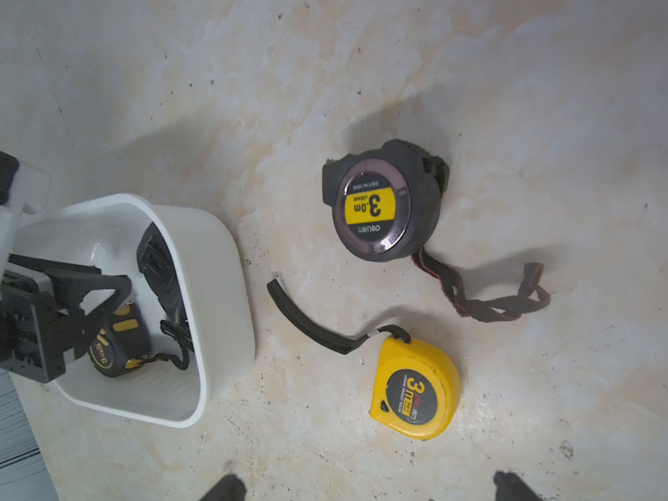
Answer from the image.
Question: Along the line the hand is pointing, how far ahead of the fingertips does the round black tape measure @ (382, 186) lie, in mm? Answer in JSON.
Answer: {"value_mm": 115}

